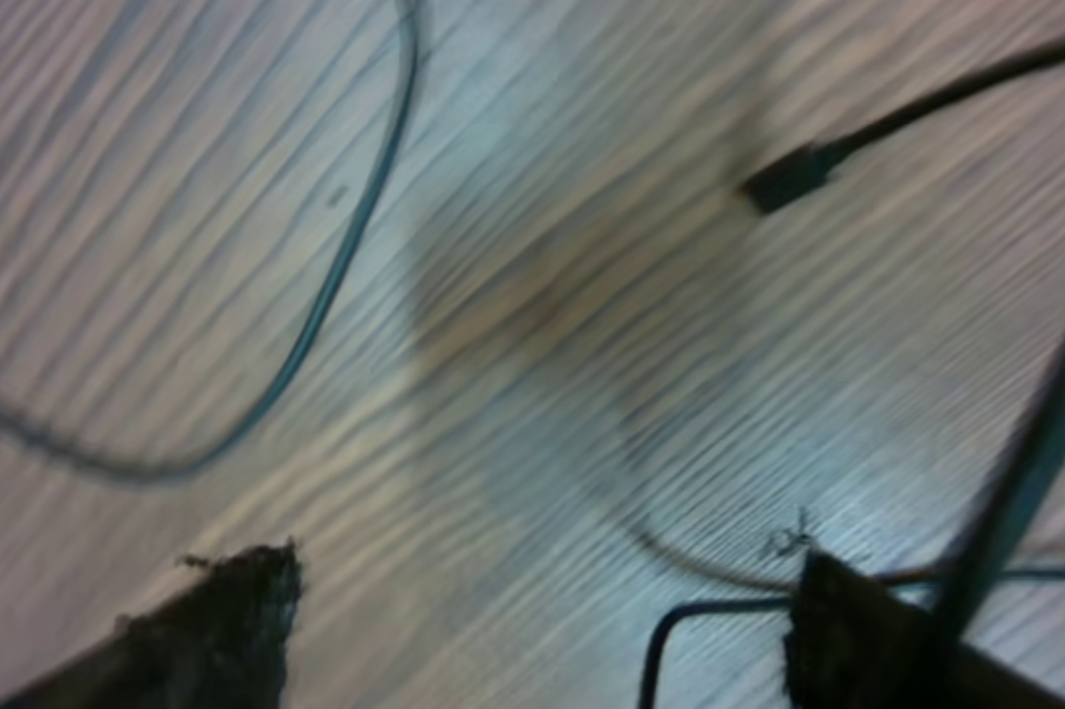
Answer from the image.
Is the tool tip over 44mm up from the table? yes
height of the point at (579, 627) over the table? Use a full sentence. Measured up from the table, the point at (579, 627) is at 0mm.
